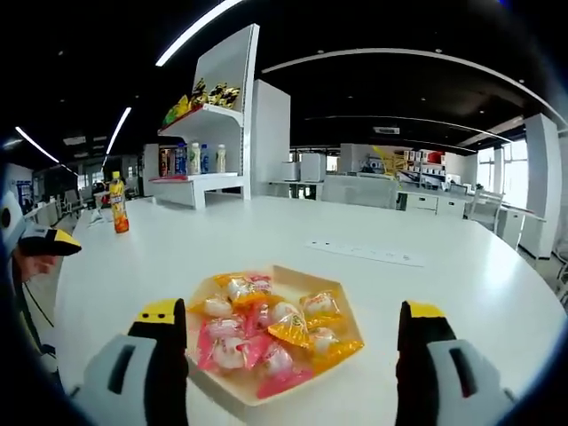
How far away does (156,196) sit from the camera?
1107mm

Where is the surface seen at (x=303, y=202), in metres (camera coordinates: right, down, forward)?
(0.067, -0.059, 1.039)

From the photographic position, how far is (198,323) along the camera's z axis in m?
0.169

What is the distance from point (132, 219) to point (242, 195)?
2.200 ft

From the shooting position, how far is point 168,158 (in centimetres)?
111.6

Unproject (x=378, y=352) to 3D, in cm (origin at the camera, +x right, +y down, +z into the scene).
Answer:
(9.5, 15.3, 14.7)

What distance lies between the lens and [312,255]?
402mm

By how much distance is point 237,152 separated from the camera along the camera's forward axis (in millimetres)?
1048

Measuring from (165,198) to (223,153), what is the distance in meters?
0.491

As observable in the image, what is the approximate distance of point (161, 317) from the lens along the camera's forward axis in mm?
63

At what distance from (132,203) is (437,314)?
164.0 cm

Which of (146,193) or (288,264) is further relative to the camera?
(146,193)

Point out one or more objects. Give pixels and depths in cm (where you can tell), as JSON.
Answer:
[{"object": "wooden bowl", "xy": [238, 388]}, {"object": "white display shelf", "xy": [205, 131], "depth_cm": 111.1}, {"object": "flat strip", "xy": [366, 254], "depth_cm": 39.5}, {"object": "orange drink bottle", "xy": [117, 204]}, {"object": "white table", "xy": [355, 240], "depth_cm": 48.2}]

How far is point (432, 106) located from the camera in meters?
2.755

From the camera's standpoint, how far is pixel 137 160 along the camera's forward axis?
16.229 feet

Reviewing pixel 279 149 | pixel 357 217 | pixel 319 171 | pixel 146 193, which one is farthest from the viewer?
pixel 146 193

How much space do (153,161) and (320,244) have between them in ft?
24.967

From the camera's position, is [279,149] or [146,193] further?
[146,193]
